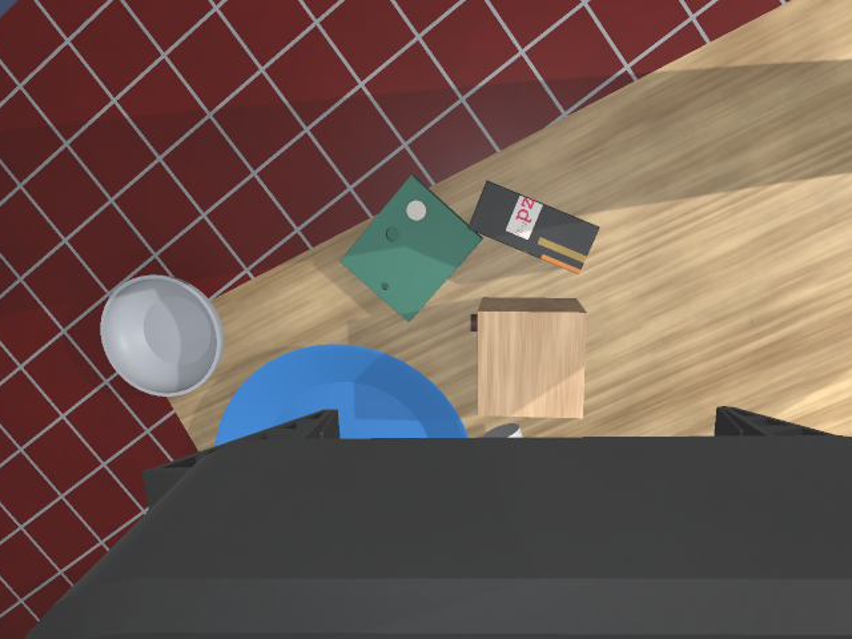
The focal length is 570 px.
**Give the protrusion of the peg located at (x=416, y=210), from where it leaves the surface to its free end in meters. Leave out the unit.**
0.010

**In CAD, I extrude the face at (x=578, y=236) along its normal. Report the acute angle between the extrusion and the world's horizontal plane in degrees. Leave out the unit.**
90

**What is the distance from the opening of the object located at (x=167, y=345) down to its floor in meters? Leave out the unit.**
0.023

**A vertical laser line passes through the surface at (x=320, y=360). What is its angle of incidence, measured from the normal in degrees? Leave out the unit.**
27

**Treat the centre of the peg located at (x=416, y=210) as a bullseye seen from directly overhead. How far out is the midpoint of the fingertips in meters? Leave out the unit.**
0.098

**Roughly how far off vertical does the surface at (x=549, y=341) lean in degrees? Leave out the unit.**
90

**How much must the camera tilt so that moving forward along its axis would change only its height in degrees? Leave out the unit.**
14

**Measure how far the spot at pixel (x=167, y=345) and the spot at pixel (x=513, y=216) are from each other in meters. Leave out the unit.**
0.313

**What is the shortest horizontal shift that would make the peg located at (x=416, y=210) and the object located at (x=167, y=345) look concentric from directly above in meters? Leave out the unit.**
0.230

